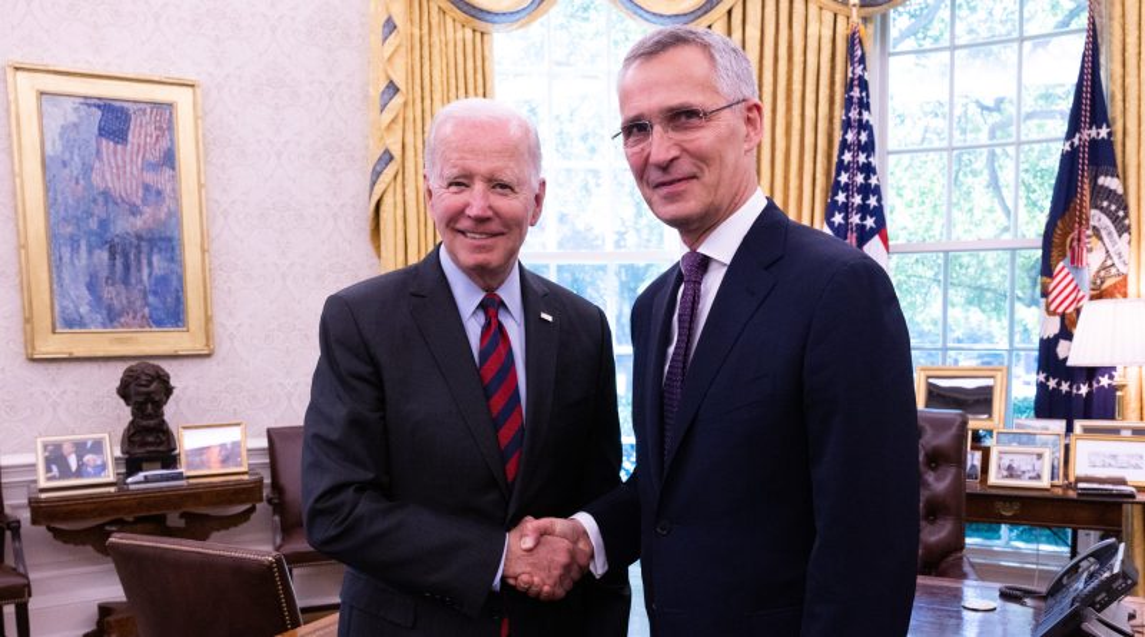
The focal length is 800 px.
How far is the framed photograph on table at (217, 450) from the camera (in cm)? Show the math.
Endpoints: (178, 450), (247, 450)
Real size ≈ 36.6 cm
Size in pixels = 247 - 178 = 69 px
Depth = focal length · real size / size in pixels = 800 · 36.6 / 69 = 424.3 cm
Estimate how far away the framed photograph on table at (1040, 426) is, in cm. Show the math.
Endpoints: (1013, 422), (1067, 427)
Real size ≈ 27.4 cm
Size in pixels = √((1067 - 1013)² + (427 - 422)²) = 54 px
Depth = focal length · real size / size in pixels = 800 · 27.4 / 54 = 405.9 cm
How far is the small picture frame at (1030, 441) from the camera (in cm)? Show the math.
Endpoints: (994, 443), (1064, 443)
Real size ≈ 35.1 cm
Size in pixels = 1064 - 994 = 70 px
Depth = focal length · real size / size in pixels = 800 · 35.1 / 70 = 401.1 cm
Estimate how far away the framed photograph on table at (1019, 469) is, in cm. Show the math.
Endpoints: (988, 465), (1051, 468)
Real size ≈ 30.8 cm
Size in pixels = √((1051 - 988)² + (468 - 465)²) = 63 px
Depth = focal length · real size / size in pixels = 800 · 30.8 / 63 = 391.1 cm
